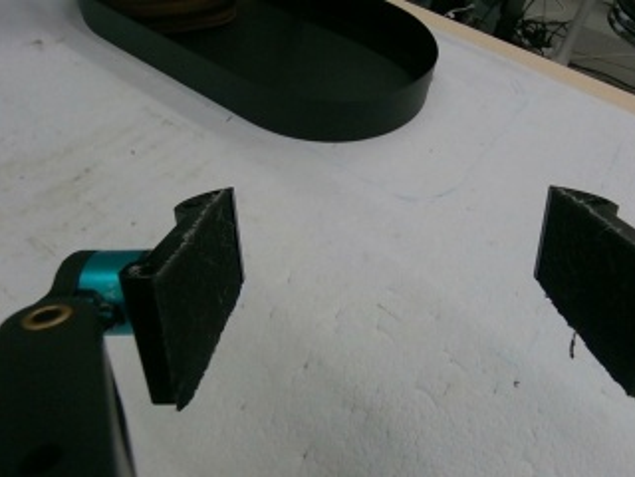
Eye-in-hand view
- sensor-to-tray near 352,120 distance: 25 centimeters
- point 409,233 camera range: 22 centimeters
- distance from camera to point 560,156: 27 centimeters
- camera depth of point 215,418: 16 centimeters
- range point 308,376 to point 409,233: 9 centimeters
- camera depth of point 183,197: 23 centimeters
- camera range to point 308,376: 17 centimeters
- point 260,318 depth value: 19 centimeters
